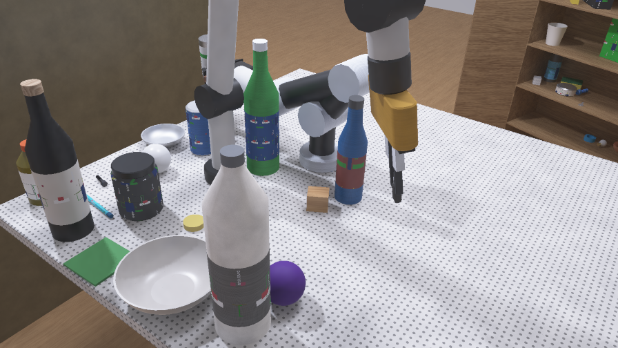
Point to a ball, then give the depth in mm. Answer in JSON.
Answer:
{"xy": [286, 283], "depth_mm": 773}

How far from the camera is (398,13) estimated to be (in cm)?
58.6

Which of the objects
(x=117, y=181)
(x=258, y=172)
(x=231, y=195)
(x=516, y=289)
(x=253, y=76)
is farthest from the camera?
(x=258, y=172)

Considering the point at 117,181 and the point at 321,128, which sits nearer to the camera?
the point at 117,181

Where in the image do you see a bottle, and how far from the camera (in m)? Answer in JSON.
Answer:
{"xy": [352, 155], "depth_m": 0.989}

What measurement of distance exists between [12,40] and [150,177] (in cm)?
64.5

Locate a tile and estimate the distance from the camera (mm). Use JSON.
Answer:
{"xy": [97, 261], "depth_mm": 882}

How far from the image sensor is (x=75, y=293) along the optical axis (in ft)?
5.577

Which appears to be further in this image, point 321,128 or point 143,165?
point 321,128

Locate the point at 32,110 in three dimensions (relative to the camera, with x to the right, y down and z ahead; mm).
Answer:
(-451, -103, 810)

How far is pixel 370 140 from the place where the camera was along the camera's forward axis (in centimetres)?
129.6

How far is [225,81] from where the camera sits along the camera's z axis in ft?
3.195

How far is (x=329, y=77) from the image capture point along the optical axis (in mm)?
1016

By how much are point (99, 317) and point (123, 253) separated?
86.5 cm

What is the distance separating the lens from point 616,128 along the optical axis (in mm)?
2280

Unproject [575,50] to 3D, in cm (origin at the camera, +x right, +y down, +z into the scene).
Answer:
(117.5, -54.6, 219.3)

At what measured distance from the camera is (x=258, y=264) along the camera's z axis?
67.5cm

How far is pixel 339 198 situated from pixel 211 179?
281mm

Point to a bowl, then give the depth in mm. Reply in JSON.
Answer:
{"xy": [164, 275], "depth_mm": 859}

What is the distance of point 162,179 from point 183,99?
0.748 meters

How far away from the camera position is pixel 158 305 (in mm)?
801
